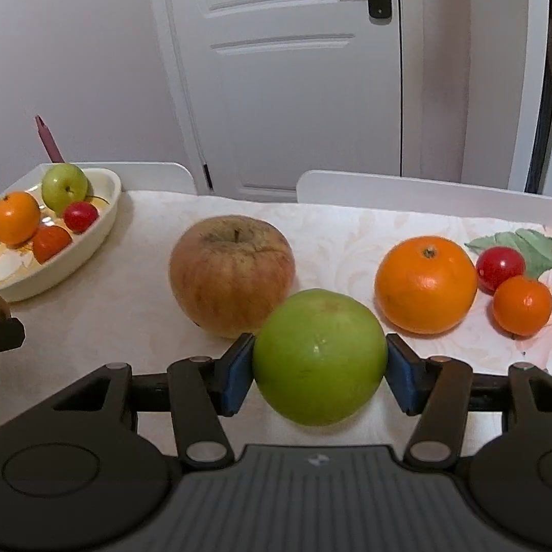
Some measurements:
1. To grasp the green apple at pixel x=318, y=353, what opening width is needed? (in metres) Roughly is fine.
about 0.04 metres
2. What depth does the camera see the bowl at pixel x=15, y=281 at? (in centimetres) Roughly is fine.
about 23 centimetres
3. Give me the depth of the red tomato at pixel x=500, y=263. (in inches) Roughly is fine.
about 9 inches
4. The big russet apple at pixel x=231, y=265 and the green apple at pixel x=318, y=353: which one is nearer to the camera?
the green apple
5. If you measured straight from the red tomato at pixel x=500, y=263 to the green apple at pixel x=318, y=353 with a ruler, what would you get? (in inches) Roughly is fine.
about 6 inches
